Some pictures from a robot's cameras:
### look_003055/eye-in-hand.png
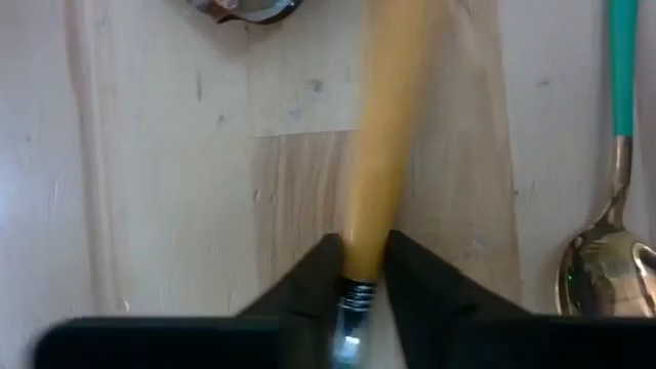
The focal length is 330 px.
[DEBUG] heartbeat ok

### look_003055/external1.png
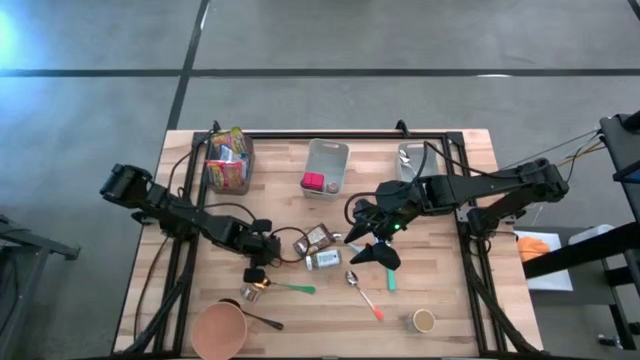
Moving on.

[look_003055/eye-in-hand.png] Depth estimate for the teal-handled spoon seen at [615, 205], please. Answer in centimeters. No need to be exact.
10 centimeters
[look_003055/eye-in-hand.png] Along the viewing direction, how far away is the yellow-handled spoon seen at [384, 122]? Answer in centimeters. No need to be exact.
10 centimeters
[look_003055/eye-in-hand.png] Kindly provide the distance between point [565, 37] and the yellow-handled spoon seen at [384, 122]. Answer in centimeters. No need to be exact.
6 centimeters
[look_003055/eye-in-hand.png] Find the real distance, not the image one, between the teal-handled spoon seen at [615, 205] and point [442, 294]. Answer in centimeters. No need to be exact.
8 centimeters
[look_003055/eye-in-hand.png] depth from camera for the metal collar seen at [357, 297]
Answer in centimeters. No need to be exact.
10 centimeters
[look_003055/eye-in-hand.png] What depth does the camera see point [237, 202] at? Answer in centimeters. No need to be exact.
10 centimeters
